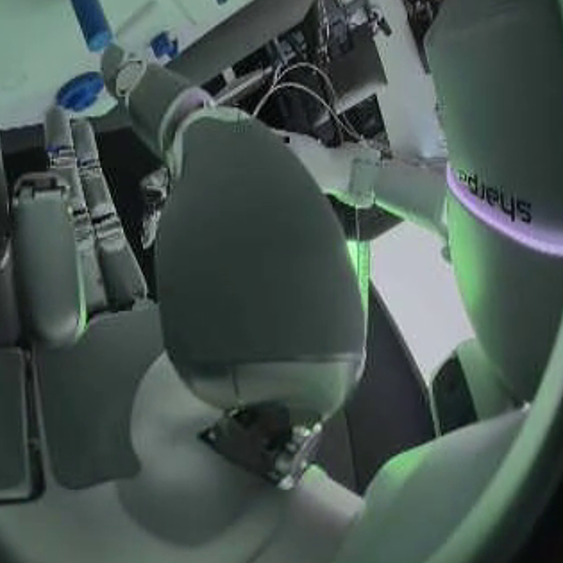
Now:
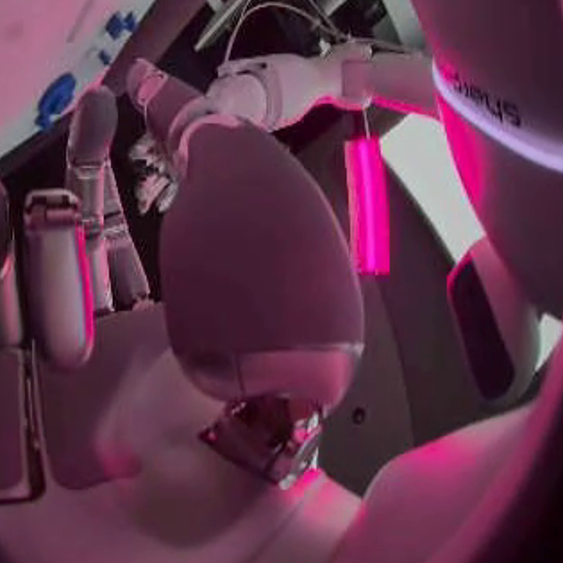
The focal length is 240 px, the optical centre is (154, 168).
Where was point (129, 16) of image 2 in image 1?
[175, 41]
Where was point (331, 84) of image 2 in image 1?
[340, 176]
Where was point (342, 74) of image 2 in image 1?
[351, 169]
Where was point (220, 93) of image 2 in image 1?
hidden
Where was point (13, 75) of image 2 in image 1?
[52, 39]
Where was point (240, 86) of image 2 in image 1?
hidden
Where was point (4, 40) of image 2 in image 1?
out of view
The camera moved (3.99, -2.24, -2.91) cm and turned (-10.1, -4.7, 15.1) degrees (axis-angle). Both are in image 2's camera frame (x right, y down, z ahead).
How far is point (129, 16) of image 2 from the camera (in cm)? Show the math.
Same point in image 1: (175, 41)
Lens distortion: too large to triangulate
Estimated depth: about 29.2 cm
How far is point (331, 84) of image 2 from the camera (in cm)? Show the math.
Same point in image 1: (340, 176)
Lens distortion: too large to triangulate
Estimated depth: about 40.8 cm
